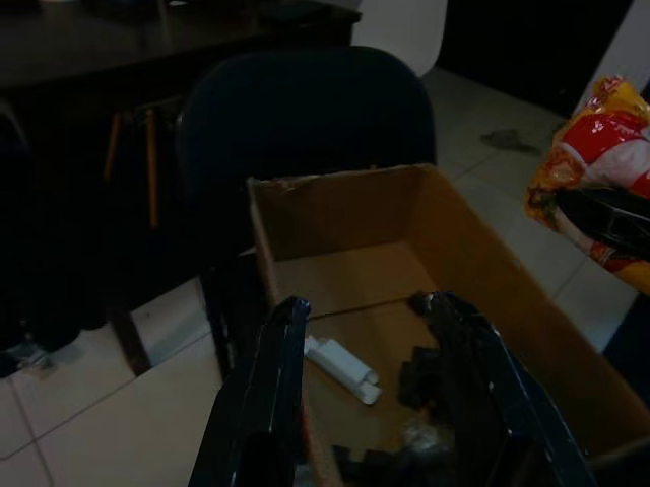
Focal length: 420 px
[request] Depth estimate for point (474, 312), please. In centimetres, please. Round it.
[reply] 9
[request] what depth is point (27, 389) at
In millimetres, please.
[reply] 894
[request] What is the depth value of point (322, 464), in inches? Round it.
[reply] 13
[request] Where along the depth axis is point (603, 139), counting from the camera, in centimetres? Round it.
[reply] 23
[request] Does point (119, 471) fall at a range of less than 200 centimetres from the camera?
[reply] Yes
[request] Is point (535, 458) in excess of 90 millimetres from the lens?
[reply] No
